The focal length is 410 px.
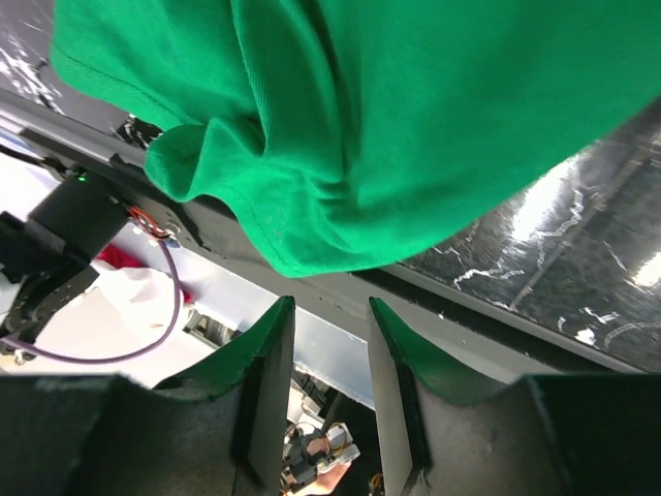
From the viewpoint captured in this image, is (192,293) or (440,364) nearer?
(440,364)

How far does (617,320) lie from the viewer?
0.529 feet

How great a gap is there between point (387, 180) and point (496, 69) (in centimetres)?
5.0

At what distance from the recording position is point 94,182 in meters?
0.349

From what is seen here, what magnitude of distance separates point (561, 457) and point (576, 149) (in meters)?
0.087

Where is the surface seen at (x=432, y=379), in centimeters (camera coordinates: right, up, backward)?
(1.8, -2.4, -7.5)

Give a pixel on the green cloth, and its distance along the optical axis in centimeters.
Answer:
(392, 124), 11.1 centimeters

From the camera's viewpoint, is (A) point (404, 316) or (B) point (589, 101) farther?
(A) point (404, 316)

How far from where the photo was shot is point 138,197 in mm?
341

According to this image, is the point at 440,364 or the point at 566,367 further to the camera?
the point at 566,367

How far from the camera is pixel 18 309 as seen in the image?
0.303 meters

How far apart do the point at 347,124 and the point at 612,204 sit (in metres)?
0.082

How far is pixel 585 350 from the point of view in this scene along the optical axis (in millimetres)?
194

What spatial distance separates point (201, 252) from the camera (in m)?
0.405

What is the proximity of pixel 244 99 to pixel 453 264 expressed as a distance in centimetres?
12.1

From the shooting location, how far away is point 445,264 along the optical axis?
0.194 meters

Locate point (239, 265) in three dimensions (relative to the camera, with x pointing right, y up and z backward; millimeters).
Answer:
(-88, -12, -373)

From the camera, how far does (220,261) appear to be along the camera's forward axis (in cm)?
39.5
